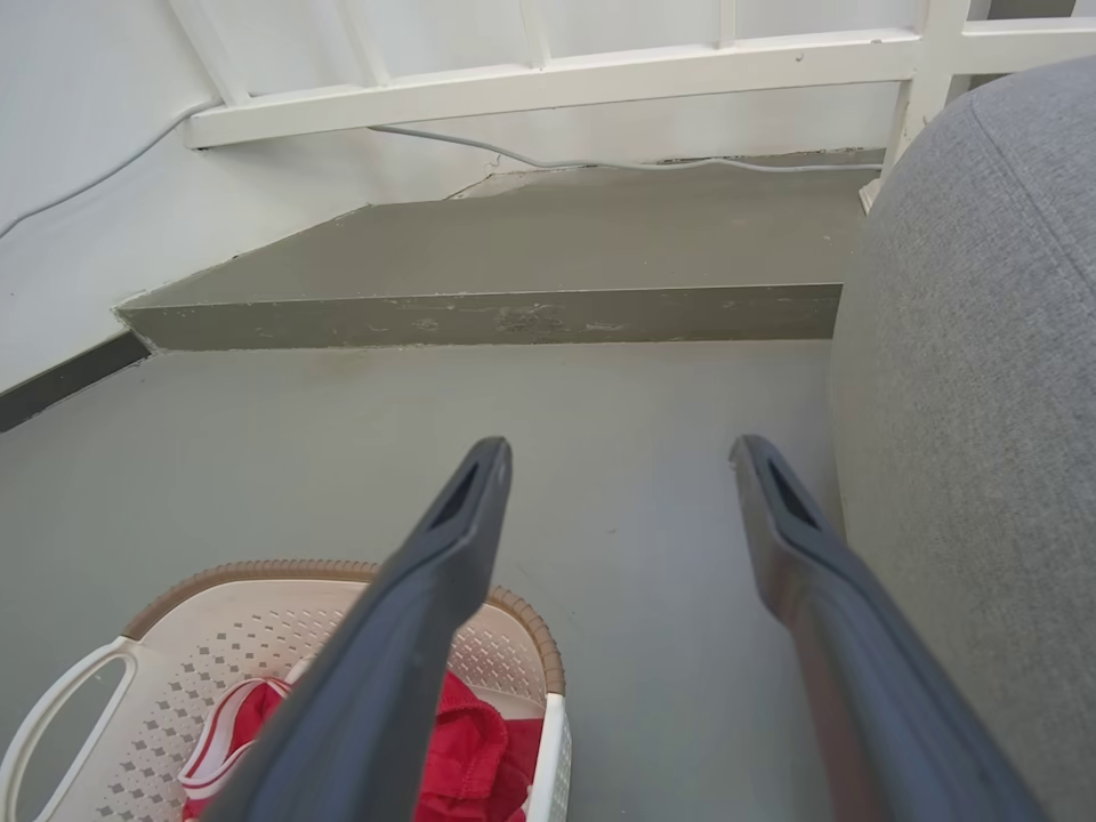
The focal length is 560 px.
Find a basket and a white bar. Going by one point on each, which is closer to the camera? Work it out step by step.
Basket: pixel (249, 618), depth ≈ 37.6 cm
White bar: pixel (843, 58), depth ≈ 54.5 cm
Comparison: 37.6 < 54.5
Closer: basket
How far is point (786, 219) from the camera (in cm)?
67.2
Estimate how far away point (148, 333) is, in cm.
77.3
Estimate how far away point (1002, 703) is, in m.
0.16
